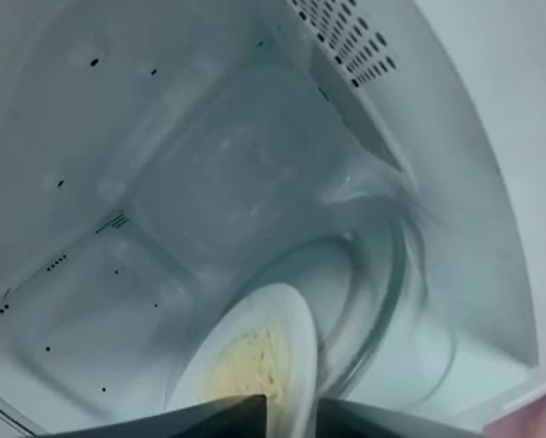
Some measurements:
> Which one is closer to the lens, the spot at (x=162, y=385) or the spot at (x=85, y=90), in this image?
The spot at (x=85, y=90).
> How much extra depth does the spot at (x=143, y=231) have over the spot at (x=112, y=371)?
12.9 cm.
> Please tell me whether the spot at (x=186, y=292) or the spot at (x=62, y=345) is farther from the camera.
The spot at (x=186, y=292).
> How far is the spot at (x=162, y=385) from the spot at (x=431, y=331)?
25.2 cm.
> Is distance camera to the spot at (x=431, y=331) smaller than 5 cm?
No.
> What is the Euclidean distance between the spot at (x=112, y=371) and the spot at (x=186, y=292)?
14.2 cm.
